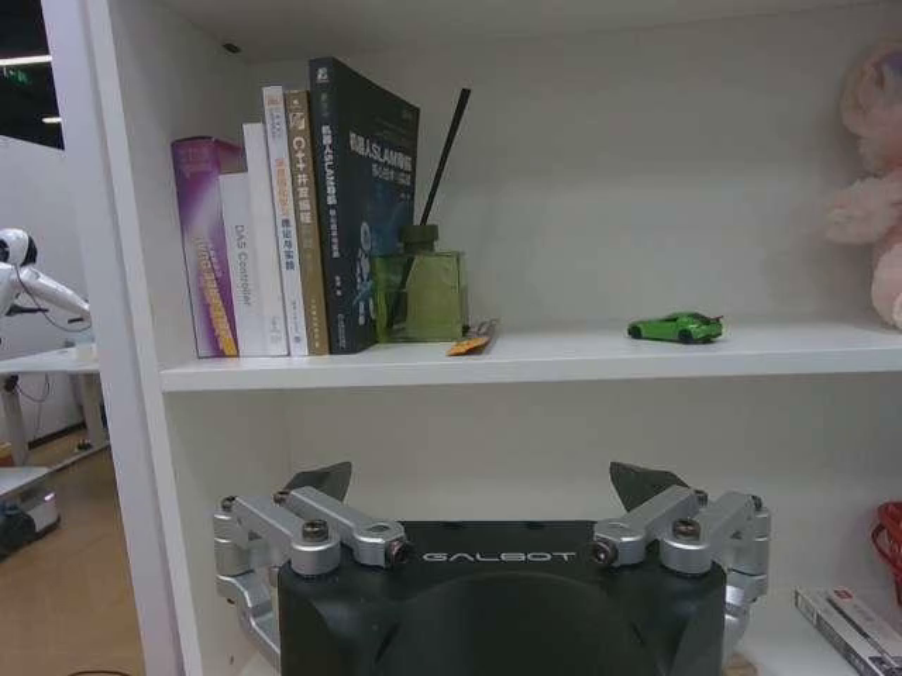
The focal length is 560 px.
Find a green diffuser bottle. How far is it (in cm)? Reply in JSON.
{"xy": [420, 310], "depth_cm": 55.5}
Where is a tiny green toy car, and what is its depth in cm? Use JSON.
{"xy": [681, 327], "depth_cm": 46.4}
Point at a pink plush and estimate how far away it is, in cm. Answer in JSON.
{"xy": [866, 210], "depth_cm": 51.3}
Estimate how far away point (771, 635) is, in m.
0.602
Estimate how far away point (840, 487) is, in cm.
65.9
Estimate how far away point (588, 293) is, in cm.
65.8
